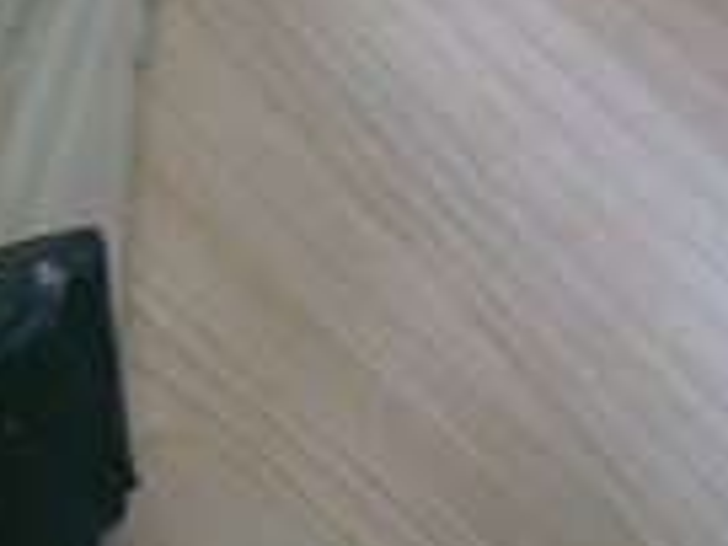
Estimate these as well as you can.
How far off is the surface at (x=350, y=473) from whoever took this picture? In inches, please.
Approximately 8.2 in.

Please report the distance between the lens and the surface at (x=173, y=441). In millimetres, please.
Roughly 219 mm from the viewpoint.

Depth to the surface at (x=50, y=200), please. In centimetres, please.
Approximately 21.3 cm.

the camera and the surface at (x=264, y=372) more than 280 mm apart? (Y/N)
N

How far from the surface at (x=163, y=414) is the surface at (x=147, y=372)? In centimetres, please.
Straight line: 0.9 cm.

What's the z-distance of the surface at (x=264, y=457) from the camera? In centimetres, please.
21.4 cm, roughly.

